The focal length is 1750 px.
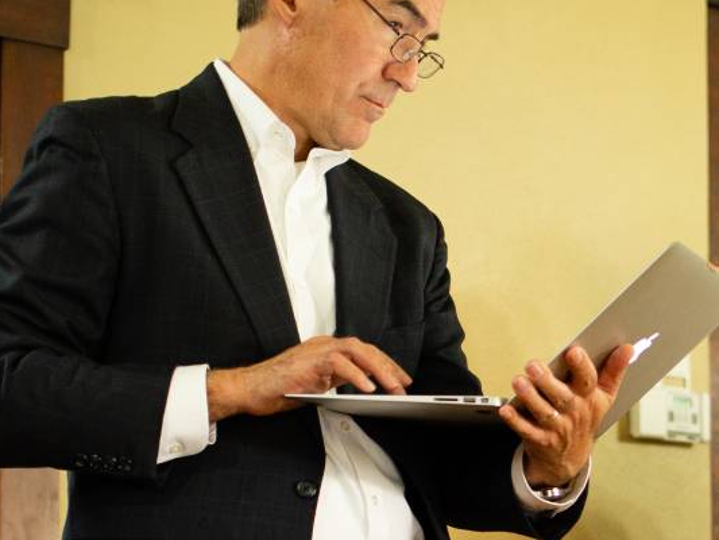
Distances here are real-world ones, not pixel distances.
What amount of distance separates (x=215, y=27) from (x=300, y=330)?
58.1 inches

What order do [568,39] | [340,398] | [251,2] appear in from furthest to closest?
[568,39], [251,2], [340,398]

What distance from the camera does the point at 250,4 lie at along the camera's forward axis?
6.46 ft

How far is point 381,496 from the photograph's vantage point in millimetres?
1726

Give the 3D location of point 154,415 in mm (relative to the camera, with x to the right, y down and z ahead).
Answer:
(-184, 131, 1581)

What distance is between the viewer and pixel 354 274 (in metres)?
1.83

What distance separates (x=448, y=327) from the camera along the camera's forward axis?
196cm

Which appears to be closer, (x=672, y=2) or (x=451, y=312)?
(x=451, y=312)

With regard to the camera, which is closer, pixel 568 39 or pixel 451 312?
pixel 451 312

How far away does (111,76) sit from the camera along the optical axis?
3045 mm

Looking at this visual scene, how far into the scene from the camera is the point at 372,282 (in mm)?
1846

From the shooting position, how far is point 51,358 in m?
1.61

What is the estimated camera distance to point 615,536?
349 cm

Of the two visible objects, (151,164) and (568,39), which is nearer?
(151,164)

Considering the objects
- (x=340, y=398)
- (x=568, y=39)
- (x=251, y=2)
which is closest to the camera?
(x=340, y=398)

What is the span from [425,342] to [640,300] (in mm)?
320

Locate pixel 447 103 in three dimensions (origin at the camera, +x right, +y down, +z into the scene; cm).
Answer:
(17, -32, 343)

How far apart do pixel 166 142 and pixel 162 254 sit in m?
0.13

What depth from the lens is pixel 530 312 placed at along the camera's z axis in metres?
3.46

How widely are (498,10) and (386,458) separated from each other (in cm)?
193

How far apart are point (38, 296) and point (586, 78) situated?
7.11ft

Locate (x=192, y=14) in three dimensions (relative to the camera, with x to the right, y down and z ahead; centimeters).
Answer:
(-30, -45, 314)

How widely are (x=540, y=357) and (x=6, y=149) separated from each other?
1.16m
